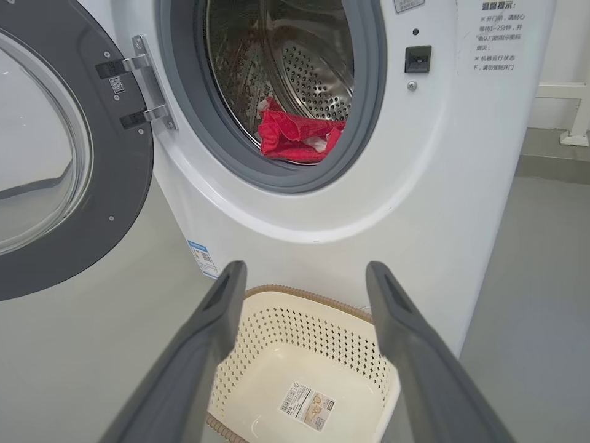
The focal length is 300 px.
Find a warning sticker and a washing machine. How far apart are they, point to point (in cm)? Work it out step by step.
Warning sticker: at (306, 405), depth ≈ 44.4 cm
Washing machine: at (96, 188), depth ≈ 43.7 cm
Difference across the image ≈ 44.6 cm
Depth difference = 44.4 - 43.7 = 0.7 cm
Total distance = √(difference across the image² + depth difference²) = √(44.6² + 0.7²) = 44.6 cm
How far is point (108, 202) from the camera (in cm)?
45.7
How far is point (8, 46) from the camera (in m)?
0.319
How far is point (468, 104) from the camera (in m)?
0.237
